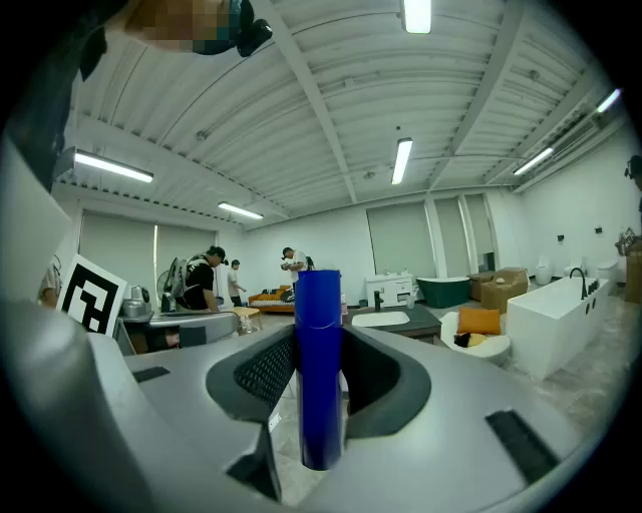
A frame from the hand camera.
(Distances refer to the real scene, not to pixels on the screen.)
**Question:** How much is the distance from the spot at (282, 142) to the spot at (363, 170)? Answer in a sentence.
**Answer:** My estimate is 1.50 m.

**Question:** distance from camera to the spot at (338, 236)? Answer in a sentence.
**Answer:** I'd say 3.94 m.

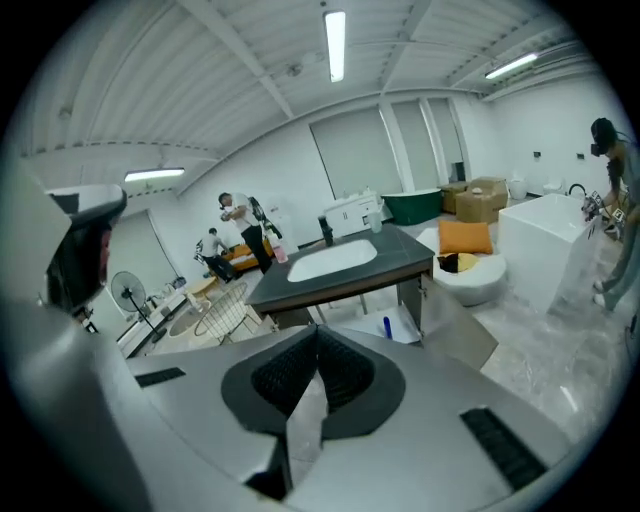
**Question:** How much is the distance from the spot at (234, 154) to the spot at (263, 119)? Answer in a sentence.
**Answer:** My estimate is 1.10 m.

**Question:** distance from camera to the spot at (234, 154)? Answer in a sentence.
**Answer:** I'd say 2.81 m.

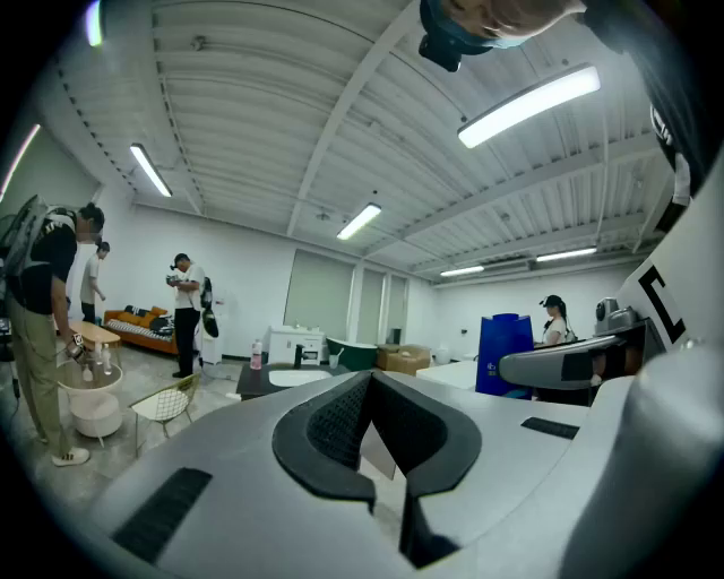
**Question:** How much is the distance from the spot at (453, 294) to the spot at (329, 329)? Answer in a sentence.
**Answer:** My estimate is 3.89 m.

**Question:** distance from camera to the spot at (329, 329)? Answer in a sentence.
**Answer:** I'd say 3.89 m.

